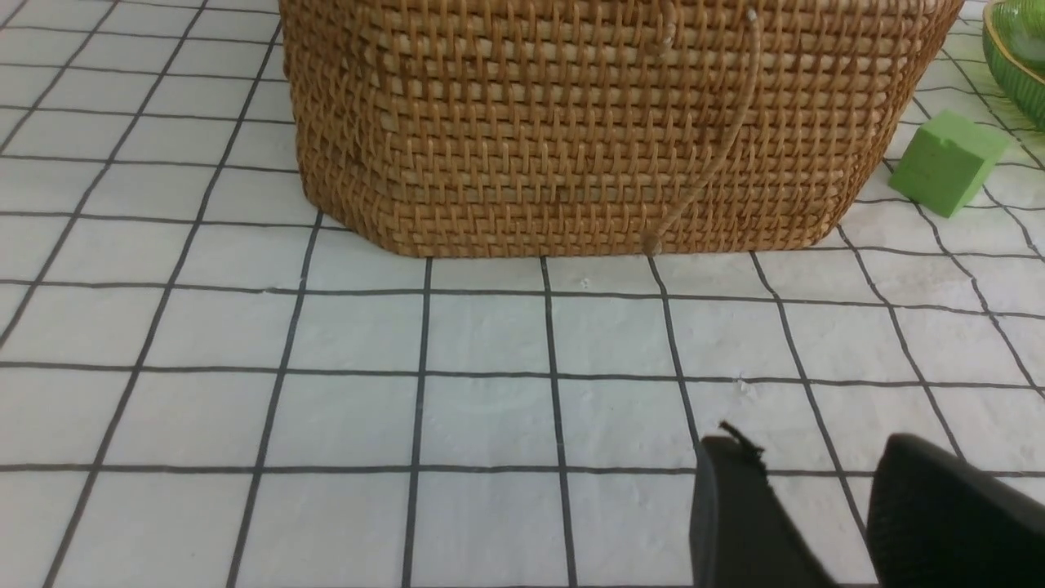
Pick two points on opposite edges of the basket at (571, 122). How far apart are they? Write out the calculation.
Actual span ≈ 23.8 cm
Edge pixels: (296, 129), (895, 129)
Span in the image = 895 − 296 = 599 px
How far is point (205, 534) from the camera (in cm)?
20.9
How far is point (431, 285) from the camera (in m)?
0.29
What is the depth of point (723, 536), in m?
0.08
